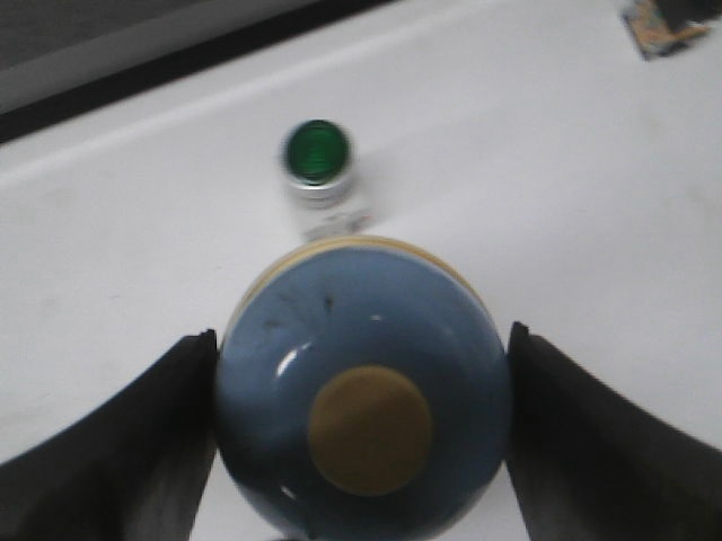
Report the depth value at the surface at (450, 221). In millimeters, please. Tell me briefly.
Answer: Depth: 277mm.
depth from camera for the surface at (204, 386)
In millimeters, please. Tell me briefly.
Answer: 105mm from the camera.
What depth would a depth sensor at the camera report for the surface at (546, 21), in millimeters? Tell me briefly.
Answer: It's 307mm away.
